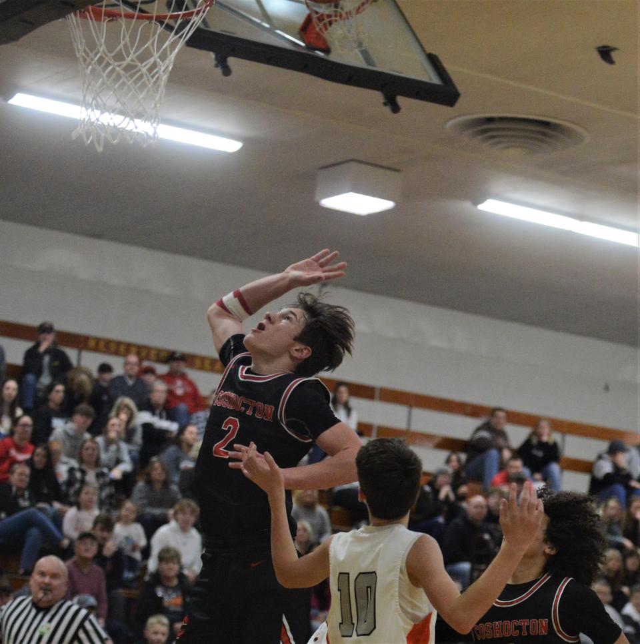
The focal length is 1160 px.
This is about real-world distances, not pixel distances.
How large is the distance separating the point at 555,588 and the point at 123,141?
8.14 m

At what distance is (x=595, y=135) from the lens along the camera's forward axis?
10008 millimetres

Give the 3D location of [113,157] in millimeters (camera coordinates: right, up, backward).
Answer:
(-2195, 1752, -12375)

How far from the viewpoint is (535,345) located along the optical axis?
2002 centimetres

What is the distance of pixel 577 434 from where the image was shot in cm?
2011

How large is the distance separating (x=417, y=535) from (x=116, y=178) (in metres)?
10.0

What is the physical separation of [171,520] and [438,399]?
7.98 m

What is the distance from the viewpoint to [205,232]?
15.7 m

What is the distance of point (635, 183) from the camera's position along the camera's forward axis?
11289mm

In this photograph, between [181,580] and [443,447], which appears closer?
[181,580]

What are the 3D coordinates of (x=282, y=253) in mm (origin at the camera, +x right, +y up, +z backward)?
(-525, 957, -16219)

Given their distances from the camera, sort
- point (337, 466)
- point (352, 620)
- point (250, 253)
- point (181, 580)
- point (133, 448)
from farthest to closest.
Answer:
point (250, 253)
point (133, 448)
point (181, 580)
point (337, 466)
point (352, 620)

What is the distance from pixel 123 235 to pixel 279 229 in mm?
2803

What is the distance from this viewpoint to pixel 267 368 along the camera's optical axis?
5.04 metres

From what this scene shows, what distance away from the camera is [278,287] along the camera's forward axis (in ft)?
17.6

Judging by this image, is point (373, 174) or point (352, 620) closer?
point (352, 620)

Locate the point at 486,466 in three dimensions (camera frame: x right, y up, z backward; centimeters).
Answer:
(231, -200, -1612)

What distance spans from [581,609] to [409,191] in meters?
8.45

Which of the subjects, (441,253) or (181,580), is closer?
(181,580)

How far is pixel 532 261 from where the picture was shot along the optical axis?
590 inches

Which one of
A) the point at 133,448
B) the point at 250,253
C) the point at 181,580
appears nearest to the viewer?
the point at 181,580

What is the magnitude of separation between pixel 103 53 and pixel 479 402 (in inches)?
527

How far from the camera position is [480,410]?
19.4 metres
